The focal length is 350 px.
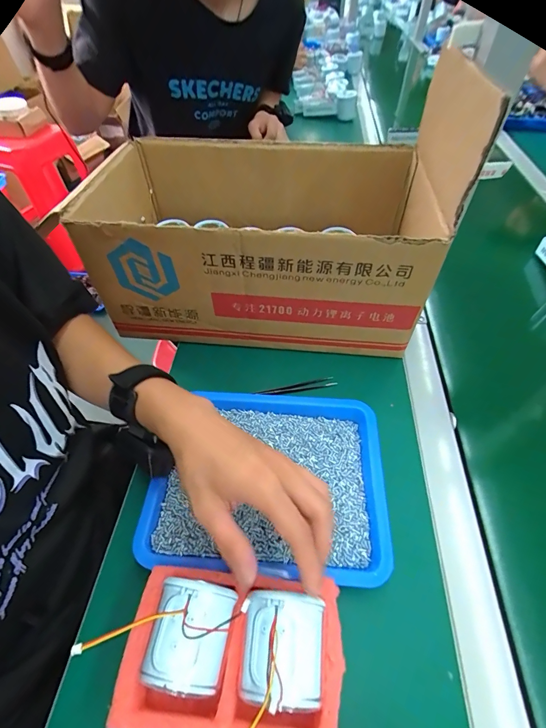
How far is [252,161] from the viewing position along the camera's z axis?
0.487 metres

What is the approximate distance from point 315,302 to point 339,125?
85.1 cm

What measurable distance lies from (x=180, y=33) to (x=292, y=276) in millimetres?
722

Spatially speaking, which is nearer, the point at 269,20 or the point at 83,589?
the point at 83,589

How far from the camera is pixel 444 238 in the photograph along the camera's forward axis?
32.0 centimetres

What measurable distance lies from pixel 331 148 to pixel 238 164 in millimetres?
134

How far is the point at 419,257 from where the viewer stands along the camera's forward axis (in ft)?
1.079

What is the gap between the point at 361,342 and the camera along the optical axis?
43.2 centimetres

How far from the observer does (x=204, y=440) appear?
9.84 inches

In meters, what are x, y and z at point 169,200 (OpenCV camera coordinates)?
(-0.177, -0.280, 0.598)

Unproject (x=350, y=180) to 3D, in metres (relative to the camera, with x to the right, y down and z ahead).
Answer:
(0.108, -0.256, 0.486)

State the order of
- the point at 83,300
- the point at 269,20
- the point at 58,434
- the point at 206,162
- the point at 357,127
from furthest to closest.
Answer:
1. the point at 357,127
2. the point at 269,20
3. the point at 206,162
4. the point at 83,300
5. the point at 58,434

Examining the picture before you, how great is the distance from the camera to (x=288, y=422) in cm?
38.1

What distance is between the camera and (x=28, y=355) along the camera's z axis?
0.272 m

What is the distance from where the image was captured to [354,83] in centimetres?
114.1

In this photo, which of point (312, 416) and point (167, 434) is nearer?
point (167, 434)

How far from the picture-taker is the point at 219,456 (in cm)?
24.1

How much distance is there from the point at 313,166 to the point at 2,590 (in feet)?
1.837

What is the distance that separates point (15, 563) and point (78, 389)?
0.491 ft

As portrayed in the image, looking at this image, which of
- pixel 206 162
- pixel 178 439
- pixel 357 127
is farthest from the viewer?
pixel 357 127

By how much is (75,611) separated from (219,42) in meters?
1.007

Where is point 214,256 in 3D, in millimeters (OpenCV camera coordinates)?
(-59, -109, 352)
